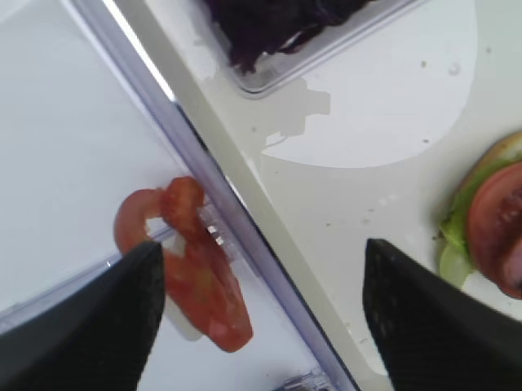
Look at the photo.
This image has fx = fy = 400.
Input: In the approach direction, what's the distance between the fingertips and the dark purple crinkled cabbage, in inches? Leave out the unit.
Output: 2.5
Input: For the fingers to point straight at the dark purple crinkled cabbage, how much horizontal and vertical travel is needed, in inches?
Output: 0.1 left, 2.6 up
